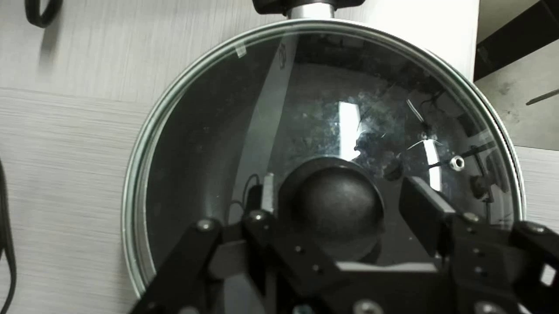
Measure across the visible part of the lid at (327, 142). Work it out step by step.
Real size ≈ 22.4 cm
Endpoints: (151, 145), (505, 139)
Apparent size = √((505 − 151)² + (145 − 139)²) = 354 px
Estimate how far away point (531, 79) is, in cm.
126.6
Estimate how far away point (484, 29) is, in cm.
111.6
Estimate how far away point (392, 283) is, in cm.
9.2
